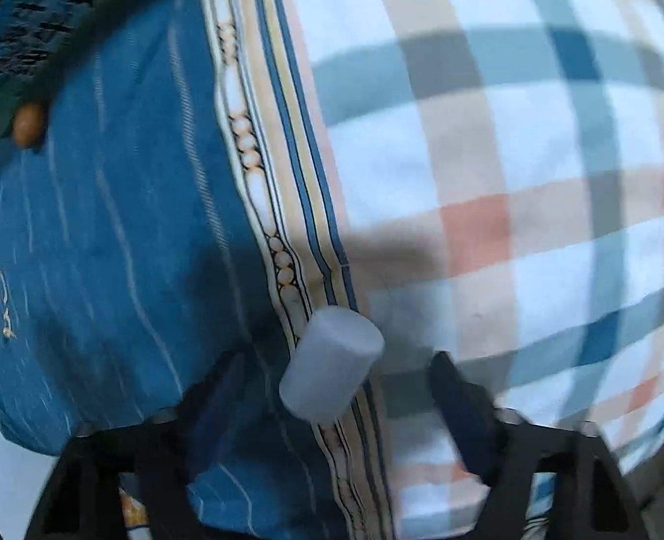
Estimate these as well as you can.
Q: Are the camera and the spot at (348, 331) separated by more than 58 mm?
A: Yes
Q: Are the camera and the spot at (287, 244) separated by more than 60 mm?
A: Yes
Q: Are the camera and the spot at (258, 283) separated by more than 200 mm?
A: No
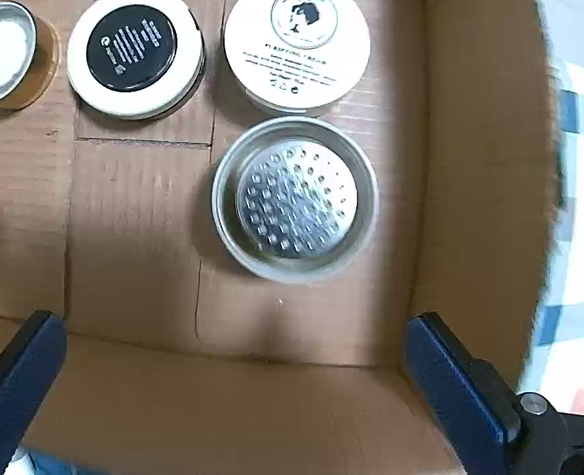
Q: Are the camera and the spot at (292, 347) separated by more than 400 mm?
A: No
Q: Are the camera and the spot at (515, 293) separated by more than 200 mm?
A: No
Q: Are the camera and the spot at (179, 368) separated by more than 270 mm?
A: No
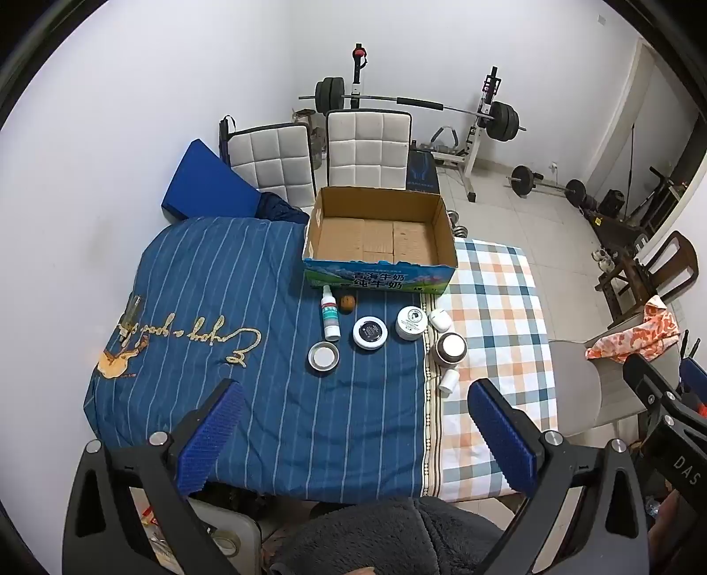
Q: Are the camera and the spot at (348, 351) separated by more than 400 mm?
A: Yes
Q: Are the camera and the spot at (250, 144) separated by more than 400 mm?
A: Yes
Q: Are the camera and the spot at (247, 155) separated by more than 490 mm?
A: Yes
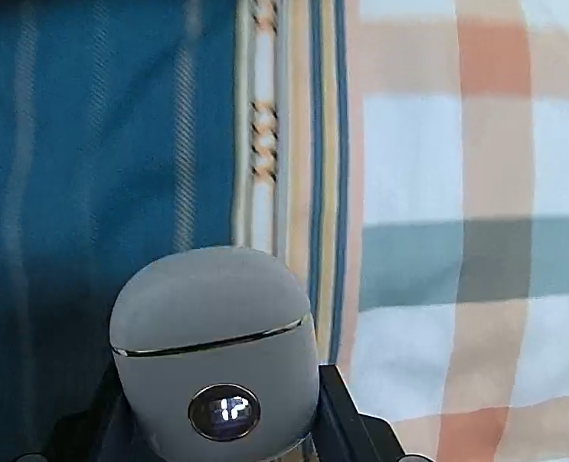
Q: Are the camera and the spot at (349, 212) separated by more than 240 mm?
A: No
Q: Are the camera and the spot at (478, 409) separated by more than 90 mm?
A: Yes
Q: Are the camera and the spot at (272, 16) separated by more than 90 mm?
A: Yes
